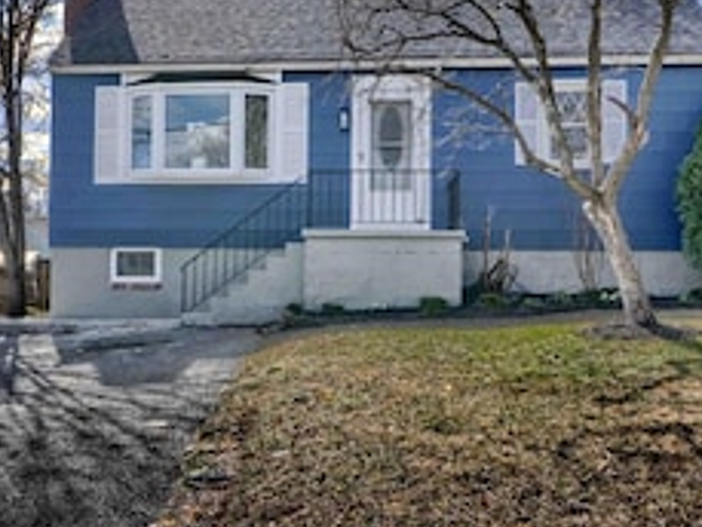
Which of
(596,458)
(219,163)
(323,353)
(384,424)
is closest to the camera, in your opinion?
(596,458)

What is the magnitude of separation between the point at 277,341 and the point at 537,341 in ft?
9.67

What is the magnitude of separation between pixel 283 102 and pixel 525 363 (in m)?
7.80

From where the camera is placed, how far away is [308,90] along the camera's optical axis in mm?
13292

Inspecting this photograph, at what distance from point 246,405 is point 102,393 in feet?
5.70

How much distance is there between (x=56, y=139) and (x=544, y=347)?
9156 mm

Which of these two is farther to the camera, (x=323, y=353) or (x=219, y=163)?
(x=219, y=163)

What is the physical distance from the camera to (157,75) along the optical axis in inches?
519

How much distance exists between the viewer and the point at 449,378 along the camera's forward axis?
20.5 feet

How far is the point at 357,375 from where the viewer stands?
6.62 m

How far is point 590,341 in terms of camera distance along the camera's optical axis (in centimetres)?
759

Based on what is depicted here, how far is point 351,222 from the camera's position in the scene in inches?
515

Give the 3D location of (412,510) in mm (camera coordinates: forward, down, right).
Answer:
(3862, 1147, 263)

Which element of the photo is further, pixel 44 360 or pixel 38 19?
pixel 38 19

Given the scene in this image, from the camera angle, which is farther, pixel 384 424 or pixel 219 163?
pixel 219 163

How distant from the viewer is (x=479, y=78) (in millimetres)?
13497

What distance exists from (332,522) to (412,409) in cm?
174

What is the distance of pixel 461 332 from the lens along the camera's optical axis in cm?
873

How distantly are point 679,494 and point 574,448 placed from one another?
28.1 inches

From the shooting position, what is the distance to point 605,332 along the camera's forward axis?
797 cm

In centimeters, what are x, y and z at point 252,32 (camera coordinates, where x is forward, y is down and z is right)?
(1394, -386, -172)

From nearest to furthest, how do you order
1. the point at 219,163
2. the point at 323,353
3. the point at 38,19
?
the point at 323,353 < the point at 219,163 < the point at 38,19

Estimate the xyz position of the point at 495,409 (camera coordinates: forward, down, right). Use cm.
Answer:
(533, 92, 87)
